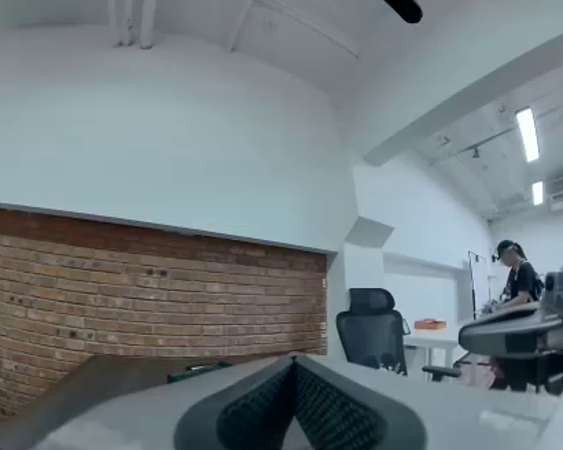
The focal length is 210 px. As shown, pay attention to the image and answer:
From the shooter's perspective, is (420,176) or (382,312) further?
(420,176)

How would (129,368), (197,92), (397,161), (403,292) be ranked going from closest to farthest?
(129,368)
(197,92)
(403,292)
(397,161)

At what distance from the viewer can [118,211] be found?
840 mm

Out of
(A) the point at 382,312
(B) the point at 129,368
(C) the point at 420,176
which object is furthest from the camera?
(C) the point at 420,176

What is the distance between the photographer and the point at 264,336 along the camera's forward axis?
109.0 cm

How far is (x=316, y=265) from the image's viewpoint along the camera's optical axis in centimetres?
141.1

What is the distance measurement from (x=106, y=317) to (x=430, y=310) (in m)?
2.89

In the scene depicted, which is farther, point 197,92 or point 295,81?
point 295,81

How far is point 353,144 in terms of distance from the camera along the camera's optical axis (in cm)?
155.3

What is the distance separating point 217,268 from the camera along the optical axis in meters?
1.10

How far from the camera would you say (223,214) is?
3.524 ft

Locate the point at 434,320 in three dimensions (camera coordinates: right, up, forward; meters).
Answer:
(1.621, -0.974, 1.737)

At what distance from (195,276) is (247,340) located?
463mm

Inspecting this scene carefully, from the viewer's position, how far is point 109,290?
0.81 meters

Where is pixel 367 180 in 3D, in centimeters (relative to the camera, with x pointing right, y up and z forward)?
(60.8, 32.6, 141.0)

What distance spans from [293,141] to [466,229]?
3.37m

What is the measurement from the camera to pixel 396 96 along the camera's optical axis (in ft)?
4.06

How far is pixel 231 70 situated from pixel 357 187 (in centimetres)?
135.3

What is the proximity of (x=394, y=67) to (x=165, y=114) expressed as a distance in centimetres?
162.9

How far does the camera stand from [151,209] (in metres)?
0.92

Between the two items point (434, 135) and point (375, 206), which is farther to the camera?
point (434, 135)

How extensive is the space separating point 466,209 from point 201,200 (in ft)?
14.41

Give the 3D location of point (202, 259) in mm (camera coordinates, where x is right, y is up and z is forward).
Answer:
(-433, -187, 1081)
